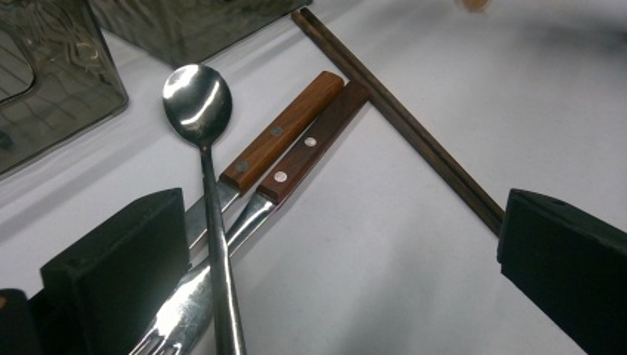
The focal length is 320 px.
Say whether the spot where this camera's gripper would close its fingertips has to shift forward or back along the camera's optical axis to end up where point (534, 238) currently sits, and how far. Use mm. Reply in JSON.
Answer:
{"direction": "back", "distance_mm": 39}

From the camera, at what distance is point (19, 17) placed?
121 mm

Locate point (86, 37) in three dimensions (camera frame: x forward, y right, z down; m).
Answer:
(0.144, -0.103, -0.063)

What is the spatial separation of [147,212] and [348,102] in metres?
0.14

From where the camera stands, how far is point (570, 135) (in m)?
0.20

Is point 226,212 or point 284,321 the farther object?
point 226,212

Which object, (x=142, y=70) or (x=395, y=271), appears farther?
(x=142, y=70)

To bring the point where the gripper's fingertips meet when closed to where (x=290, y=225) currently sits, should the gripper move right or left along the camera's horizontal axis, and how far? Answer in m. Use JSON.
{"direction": "left", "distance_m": 0.020}

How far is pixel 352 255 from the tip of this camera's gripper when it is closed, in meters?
0.04

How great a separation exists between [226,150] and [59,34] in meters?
0.08

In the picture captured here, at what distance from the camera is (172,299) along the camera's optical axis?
0.11m

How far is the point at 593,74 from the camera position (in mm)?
247

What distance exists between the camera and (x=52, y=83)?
0.14 m

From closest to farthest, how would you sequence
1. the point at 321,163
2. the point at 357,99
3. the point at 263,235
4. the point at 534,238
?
the point at 534,238 → the point at 263,235 → the point at 321,163 → the point at 357,99

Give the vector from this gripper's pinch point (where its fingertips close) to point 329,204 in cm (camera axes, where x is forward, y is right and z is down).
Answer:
(3.7, -0.3, 0.6)

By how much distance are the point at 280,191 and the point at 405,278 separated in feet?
0.21

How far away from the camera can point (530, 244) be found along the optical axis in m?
0.07

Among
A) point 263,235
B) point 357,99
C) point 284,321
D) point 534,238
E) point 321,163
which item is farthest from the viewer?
point 357,99

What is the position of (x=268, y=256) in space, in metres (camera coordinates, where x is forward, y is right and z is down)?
(0.131, -0.018, 0.033)

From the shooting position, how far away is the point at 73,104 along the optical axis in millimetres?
153

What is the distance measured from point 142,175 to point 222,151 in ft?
0.13

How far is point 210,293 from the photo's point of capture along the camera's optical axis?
118 mm

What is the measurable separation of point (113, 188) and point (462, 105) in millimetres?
205

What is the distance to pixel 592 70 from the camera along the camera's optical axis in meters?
0.25

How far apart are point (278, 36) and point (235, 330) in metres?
0.21

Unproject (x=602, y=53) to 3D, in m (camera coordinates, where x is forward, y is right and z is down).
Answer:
(0.269, 0.245, -0.104)
